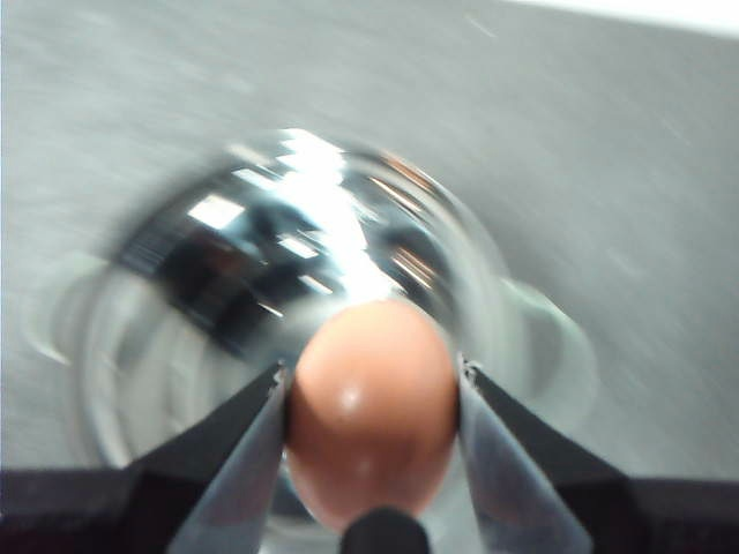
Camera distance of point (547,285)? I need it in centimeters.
About 39.8cm from the camera.
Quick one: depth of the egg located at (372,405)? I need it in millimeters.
That's 110mm.
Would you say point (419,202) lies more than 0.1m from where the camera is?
yes
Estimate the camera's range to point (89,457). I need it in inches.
10.0in.
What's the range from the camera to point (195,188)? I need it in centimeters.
31.6cm.
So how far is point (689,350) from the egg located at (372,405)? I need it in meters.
Straight line: 0.332m.
